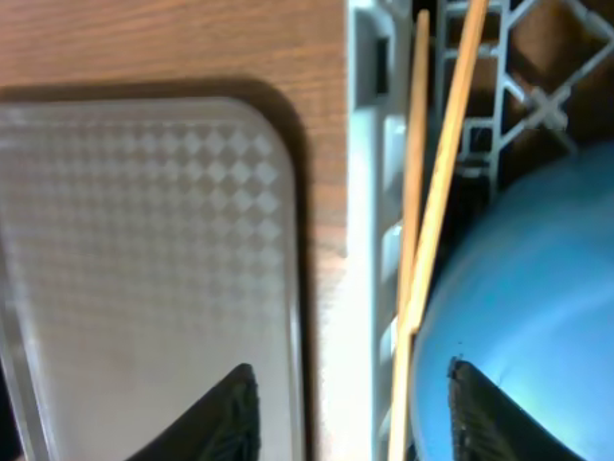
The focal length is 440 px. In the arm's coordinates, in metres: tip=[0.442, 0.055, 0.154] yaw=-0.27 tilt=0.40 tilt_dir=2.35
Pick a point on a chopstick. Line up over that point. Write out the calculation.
Chopstick: at (410, 313)
Spot straight below the gripper: (418, 286)
Gap right in the picture ~ -0.003 m
Gap up in the picture ~ -0.011 m
Picture right, in the arm's axes = (cos(yaw), sin(yaw)) = (cos(-0.27), sin(-0.27)) = (0.964, -0.267)
Picture up, in the arm's axes = (-sin(yaw), cos(yaw)) = (0.267, 0.964)
Move = gap right * picture right + gap up * picture up = -0.003 * (0.964, -0.267) + (-0.011) * (0.267, 0.964) = (-0.006, -0.010) m
New position = tip + move = (0.442, 0.055) + (-0.006, -0.010) = (0.436, 0.045) m
Length of the move = sqrt((-0.006)**2 + (-0.010)**2) = 0.012 m
Already lined up (within 0.02 m)? 0.012 < 0.02, so yes
